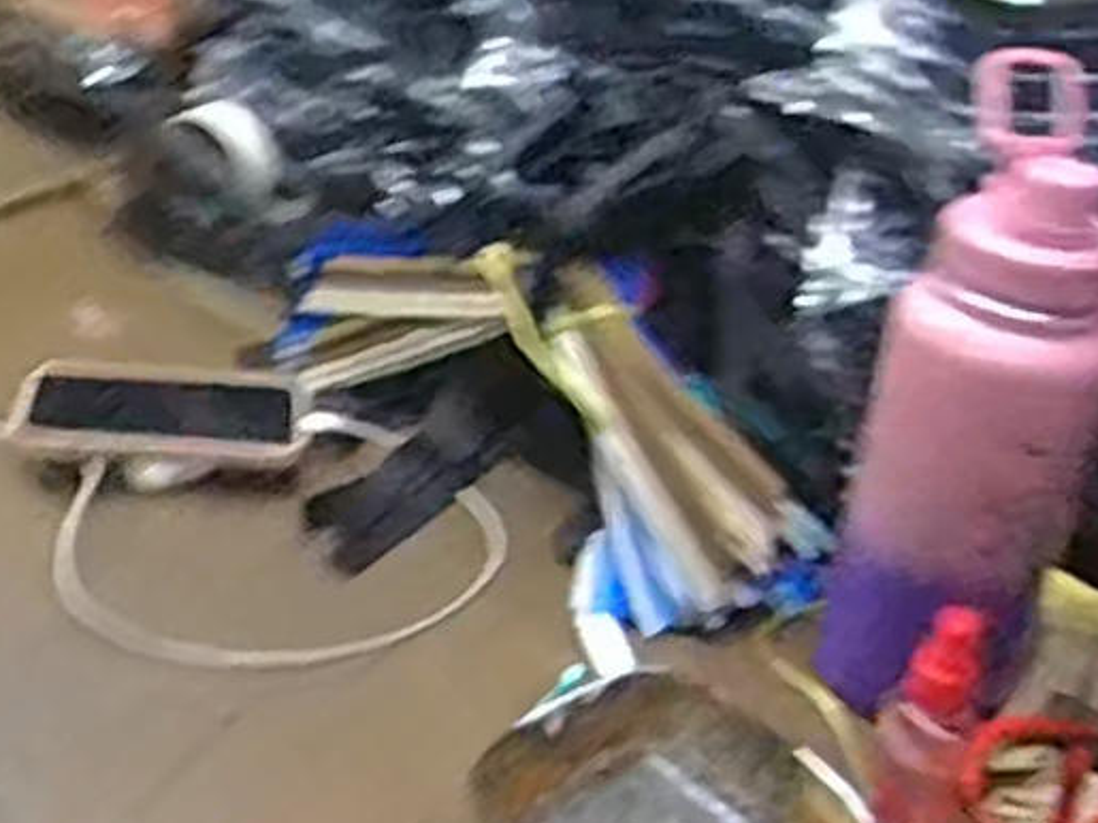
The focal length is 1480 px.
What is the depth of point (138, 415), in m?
0.79
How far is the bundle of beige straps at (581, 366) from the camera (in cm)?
78.7
